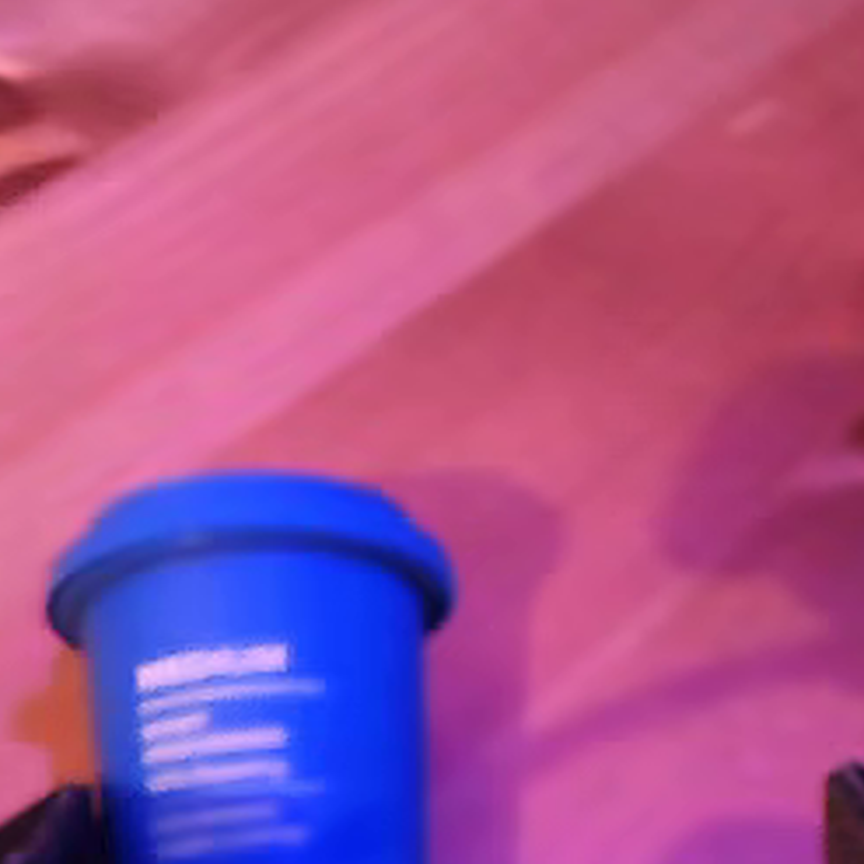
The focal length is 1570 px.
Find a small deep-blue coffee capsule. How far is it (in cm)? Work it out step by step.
Position in the image: (253, 760)
Edge pixels: (92, 753), (425, 753)
Size in the image = 425 − 92 = 333 px
Real size ≈ 2.8 cm
Distance from the camera = focal length × real size ÷ size in the image = 1570 × 2.8 ÷ 333 = 13.2 cm
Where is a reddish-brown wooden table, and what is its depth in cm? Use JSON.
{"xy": [662, 113], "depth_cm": 20.8}
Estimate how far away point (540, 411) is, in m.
0.179
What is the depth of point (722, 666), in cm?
16.0
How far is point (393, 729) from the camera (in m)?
0.131
